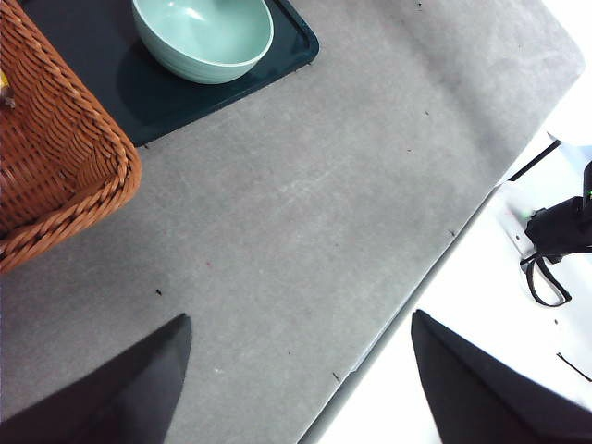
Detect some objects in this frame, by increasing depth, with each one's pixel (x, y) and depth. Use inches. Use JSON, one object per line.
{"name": "yellow object", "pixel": [6, 93], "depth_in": 10.8}
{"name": "brown wicker basket", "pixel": [66, 166], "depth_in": 11.8}
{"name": "dark blue tray", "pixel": [99, 40], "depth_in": 14.3}
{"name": "light green bowl", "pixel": [206, 42], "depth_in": 16.3}
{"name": "black device", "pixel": [560, 230], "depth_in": 19.1}

